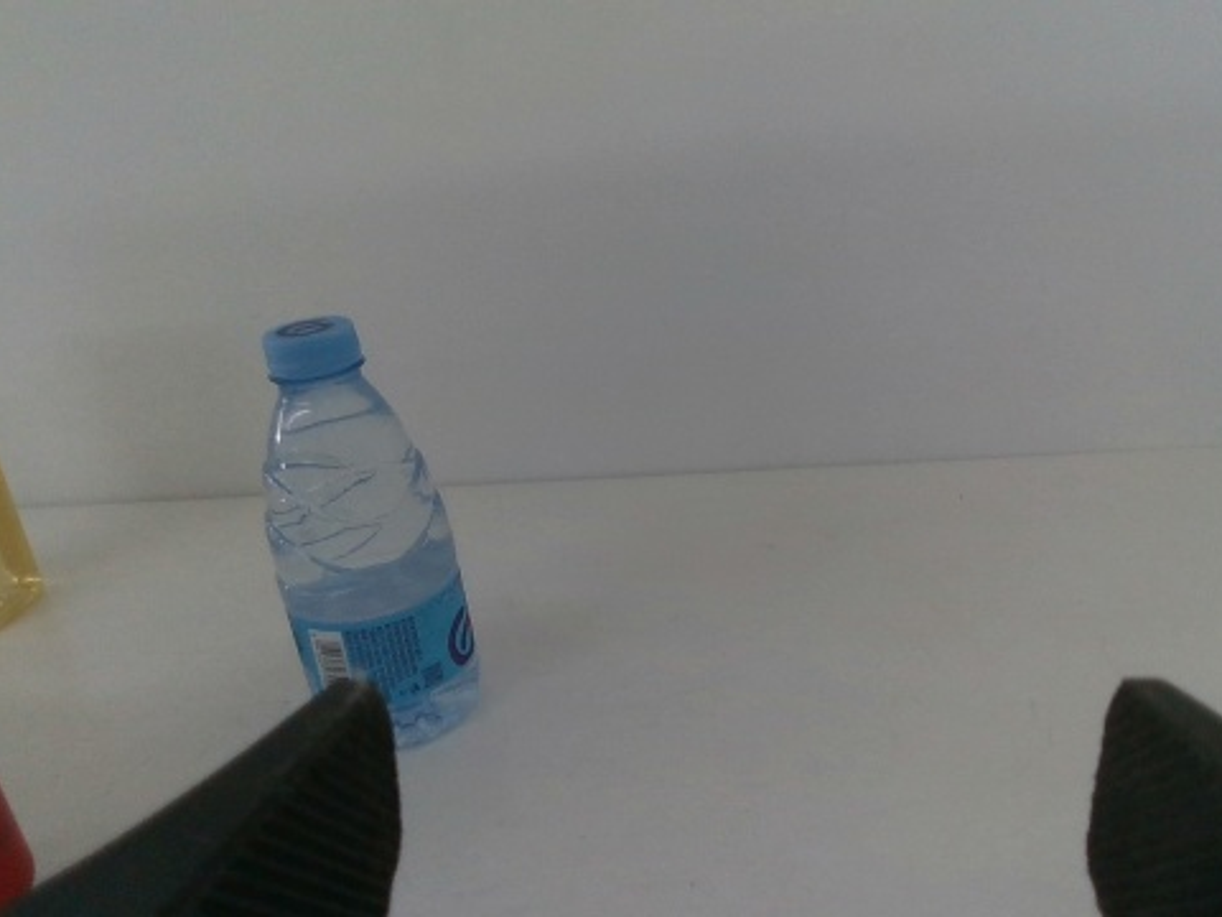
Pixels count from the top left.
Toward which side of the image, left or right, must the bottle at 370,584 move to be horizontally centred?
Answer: Right.
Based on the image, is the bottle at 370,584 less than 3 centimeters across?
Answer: No.
